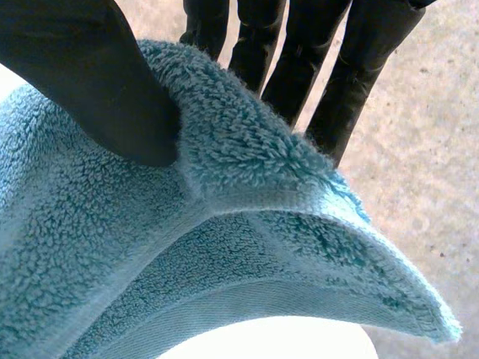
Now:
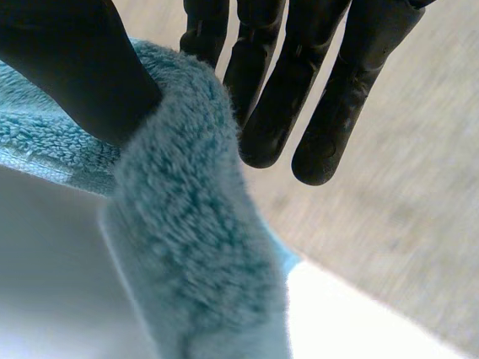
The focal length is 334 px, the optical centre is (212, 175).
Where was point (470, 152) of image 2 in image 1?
[381, 149]
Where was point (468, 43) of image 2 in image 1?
[398, 53]
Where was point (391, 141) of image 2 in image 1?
hidden
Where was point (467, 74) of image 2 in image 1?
[392, 81]
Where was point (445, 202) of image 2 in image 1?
[354, 188]
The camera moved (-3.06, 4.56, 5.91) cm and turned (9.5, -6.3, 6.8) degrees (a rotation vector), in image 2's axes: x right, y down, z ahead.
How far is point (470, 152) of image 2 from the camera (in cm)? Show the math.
Same point in image 1: (381, 149)
Lens distortion: too large to triangulate
Depth ≈ 51.5 cm
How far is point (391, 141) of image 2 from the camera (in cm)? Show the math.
Same point in image 1: hidden, so can't triangulate
Depth ≈ 55.3 cm
